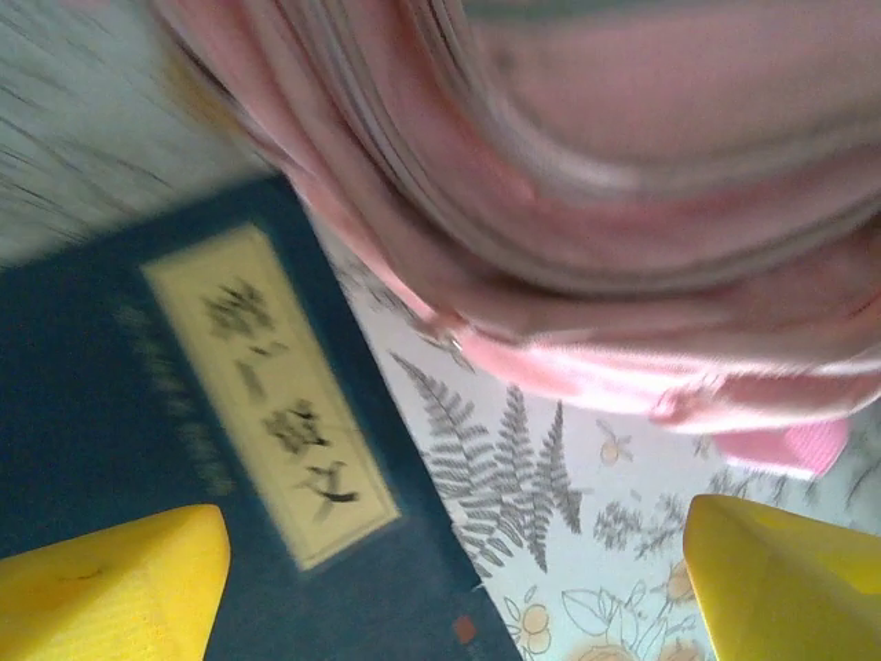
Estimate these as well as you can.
> Homework: given the wrist camera view, must the robot's hand move up or down to point directly at the pink bag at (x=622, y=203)?
up
> How far does the pink strap lie from the point of view of this shot?
23.2 cm
> Should the TCP slide left or right to align with the pink strap?
right
> How far must the jaws travel forward to reach the level of the book at (x=187, y=364)?
5.4 cm
> Operator question: how far should I jog the arm left/right and up/down to center on the book at (x=187, y=364)?
7.1 cm to the left; 0.2 cm up
> How far across, left or right, is the pink bag from the jaws?
4.7 cm to the right
> Along the approach vector, what's the offset from the TCP to the pink bag?
8.0 cm
